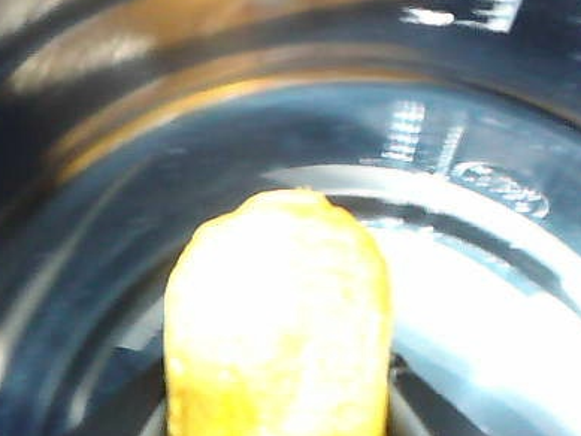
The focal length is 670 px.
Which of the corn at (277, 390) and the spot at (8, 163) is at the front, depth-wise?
The corn at (277, 390).

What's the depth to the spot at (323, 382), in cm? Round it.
10 cm.

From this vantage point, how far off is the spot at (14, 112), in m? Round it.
0.11 m.

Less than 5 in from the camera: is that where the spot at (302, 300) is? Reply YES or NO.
YES.

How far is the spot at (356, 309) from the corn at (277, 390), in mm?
17 mm.

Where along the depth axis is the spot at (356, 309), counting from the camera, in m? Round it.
0.10 m.

